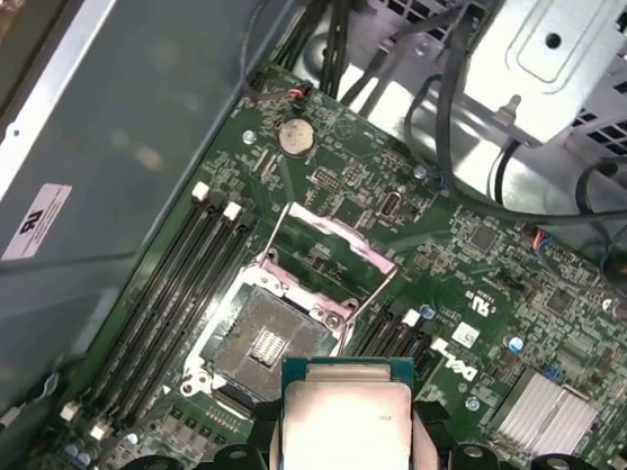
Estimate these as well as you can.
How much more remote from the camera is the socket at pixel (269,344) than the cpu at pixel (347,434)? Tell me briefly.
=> The socket at pixel (269,344) is 119 mm farther back.
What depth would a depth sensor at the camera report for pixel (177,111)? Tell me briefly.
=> Roughly 204 mm.
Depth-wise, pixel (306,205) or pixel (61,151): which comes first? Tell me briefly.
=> Pixel (61,151) sits closer.
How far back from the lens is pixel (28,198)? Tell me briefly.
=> Its depth is about 144 mm.
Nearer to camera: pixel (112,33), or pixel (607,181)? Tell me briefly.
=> Pixel (112,33) is closer.
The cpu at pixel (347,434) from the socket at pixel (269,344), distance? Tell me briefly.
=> 125 mm
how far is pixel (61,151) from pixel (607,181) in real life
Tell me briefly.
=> The distance is about 291 mm.
